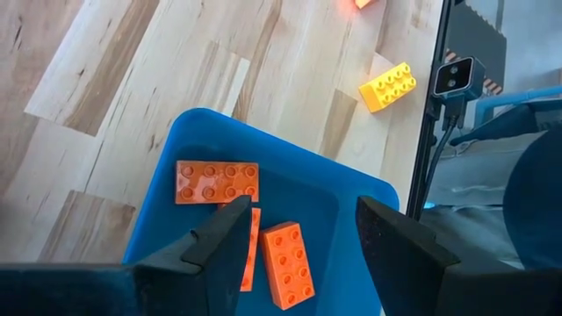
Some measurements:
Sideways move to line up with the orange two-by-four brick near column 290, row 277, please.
left by 0.2 inches
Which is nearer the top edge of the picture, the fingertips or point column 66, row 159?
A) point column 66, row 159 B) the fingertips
A) point column 66, row 159
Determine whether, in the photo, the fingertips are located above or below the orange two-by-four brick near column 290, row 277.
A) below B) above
B) above
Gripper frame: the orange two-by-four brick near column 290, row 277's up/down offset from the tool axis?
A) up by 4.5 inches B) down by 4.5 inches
B) down by 4.5 inches
